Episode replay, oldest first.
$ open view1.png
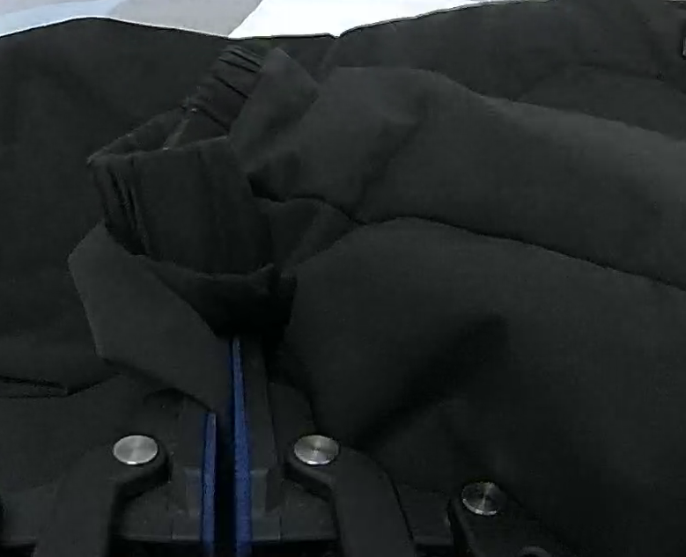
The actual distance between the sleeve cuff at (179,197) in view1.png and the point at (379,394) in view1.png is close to 66 millimeters.
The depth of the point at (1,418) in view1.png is 151 millimeters.
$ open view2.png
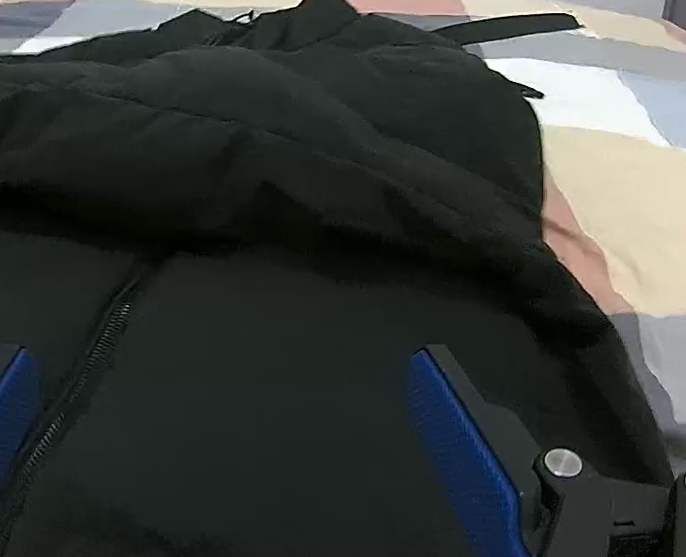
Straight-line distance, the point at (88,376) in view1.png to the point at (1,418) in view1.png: 36 millimeters.
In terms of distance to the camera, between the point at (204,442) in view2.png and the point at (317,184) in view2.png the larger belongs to the point at (317,184) in view2.png.
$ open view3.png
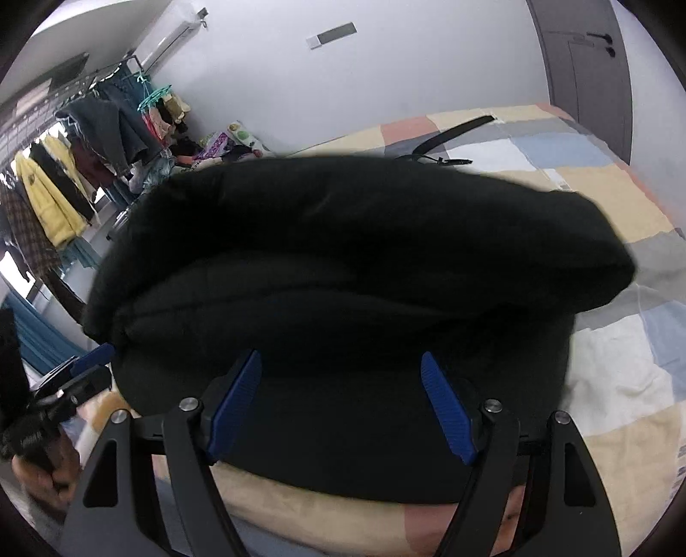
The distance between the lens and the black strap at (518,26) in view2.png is 687 millimeters.
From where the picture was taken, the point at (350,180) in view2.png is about 261 millimeters away.
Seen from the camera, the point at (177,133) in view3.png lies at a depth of 1663 millimeters.
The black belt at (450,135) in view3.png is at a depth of 612 millimeters.
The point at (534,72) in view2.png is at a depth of 584 millimeters.
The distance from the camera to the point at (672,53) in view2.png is 717 millimeters.
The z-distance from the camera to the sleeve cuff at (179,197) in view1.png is 125 millimeters.
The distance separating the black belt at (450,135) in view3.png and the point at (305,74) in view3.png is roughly 1409 millimeters.
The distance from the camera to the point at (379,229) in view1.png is 126 millimeters.
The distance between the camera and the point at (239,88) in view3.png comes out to 1511 millimeters.
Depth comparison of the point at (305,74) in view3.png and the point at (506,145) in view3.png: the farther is the point at (305,74) in view3.png.
